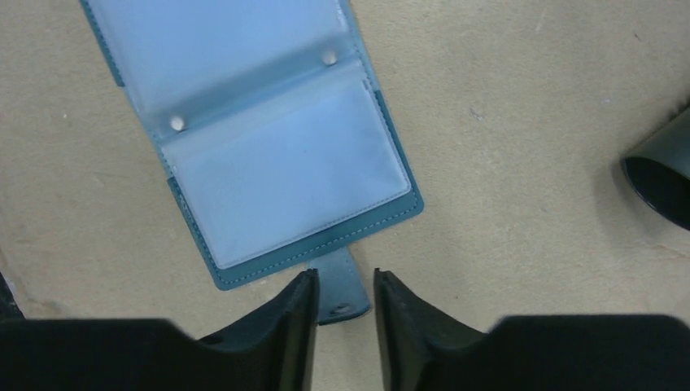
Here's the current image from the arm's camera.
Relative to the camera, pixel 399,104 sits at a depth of 15.8 centimetres.
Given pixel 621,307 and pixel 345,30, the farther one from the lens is pixel 621,307.
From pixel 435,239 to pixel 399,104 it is 6.5 centimetres.
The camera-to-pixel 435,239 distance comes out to 16.8 centimetres.
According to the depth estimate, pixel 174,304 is 17.3 centimetres from the camera.
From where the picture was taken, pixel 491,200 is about 16.5 centimetres away.
